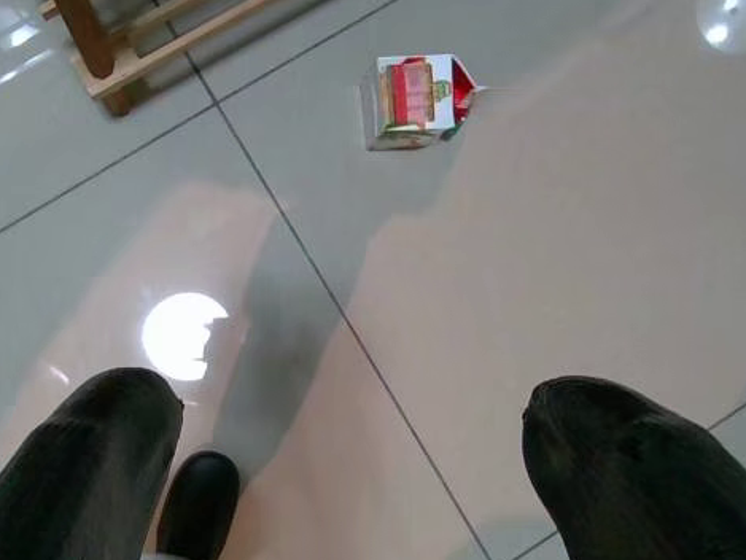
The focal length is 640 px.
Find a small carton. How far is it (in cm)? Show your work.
Position in the image: (414, 97)
Edges: (361, 104), (471, 99)
Apparent size = sqrt((471 - 361)^2 + (104 - 99)^2) = 110 px
Physical size: about 10.8 cm
Distance from the camera = focal length * physical size / apparent size = 640 * 10.8 / 110 = 62.8 cm
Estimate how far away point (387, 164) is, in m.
0.668
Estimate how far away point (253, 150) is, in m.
0.655
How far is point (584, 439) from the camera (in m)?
0.082
